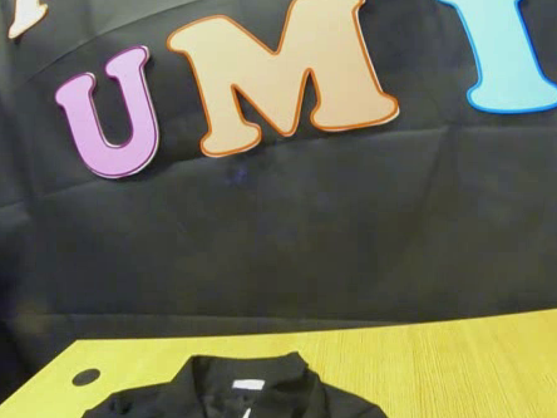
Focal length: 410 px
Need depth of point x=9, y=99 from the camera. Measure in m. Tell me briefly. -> Relative to the camera, point x=9, y=99 sits at a depth of 0.979 meters.
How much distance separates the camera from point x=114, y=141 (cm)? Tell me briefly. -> Seen from the camera, point x=114, y=141 lies at a depth of 88.3 centimeters.
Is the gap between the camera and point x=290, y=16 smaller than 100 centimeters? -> yes
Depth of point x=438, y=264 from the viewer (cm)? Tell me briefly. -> The z-distance from the camera to point x=438, y=264 is 70.4 centimeters.
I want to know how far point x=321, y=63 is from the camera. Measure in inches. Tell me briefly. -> Point x=321, y=63 sits 27.8 inches from the camera.
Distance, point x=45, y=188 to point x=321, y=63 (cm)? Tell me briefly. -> The distance from point x=45, y=188 to point x=321, y=63 is 76.1 centimeters.
